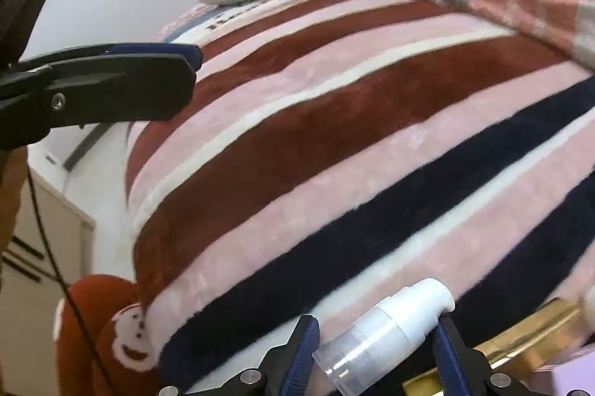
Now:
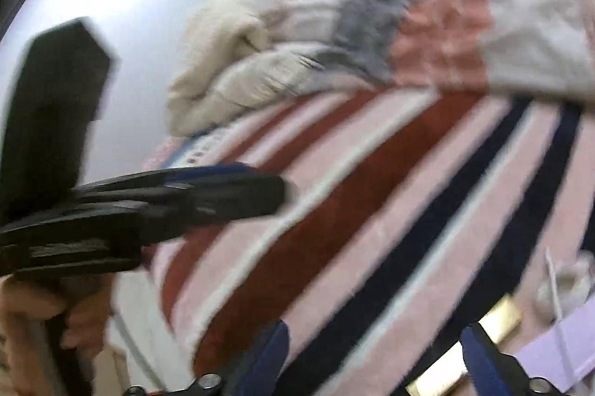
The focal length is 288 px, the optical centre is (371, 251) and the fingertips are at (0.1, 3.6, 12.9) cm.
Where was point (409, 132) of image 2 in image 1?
[478, 50]
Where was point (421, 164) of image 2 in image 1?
[484, 88]
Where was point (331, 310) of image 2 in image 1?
[320, 220]
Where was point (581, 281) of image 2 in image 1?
out of view
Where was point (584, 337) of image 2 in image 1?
out of view
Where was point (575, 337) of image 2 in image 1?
out of view
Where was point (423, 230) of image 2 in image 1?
[472, 158]
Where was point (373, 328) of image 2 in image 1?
[373, 267]
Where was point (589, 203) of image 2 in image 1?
out of view
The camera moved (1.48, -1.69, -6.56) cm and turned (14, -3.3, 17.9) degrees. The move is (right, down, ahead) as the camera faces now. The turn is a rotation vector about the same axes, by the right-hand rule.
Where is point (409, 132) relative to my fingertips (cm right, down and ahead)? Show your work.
Same point in image 1: (478, 50)
Lens distortion: too large to triangulate
Depth: about 32.4 cm
Right of the camera: about 4.6 cm
Down from the camera: about -14.4 cm
Offset = (right, down, depth) - fingertips = (4.6, -14.4, 32.4) - (0.1, 3.6, 12.9) = (4.5, -18.0, 19.5) cm
Would the fingertips close on that exact spot? no
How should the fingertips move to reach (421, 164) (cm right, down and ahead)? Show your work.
Same point in image 1: (484, 88)
Lens distortion: too large to triangulate
Depth: about 28.5 cm
Right of the camera: about 5.1 cm
Down from the camera: about -9.1 cm
Offset = (right, down, depth) - fingertips = (5.1, -9.1, 28.5) - (0.1, 3.6, 12.9) = (5.0, -12.7, 15.6) cm
Would the fingertips close on that exact spot? no
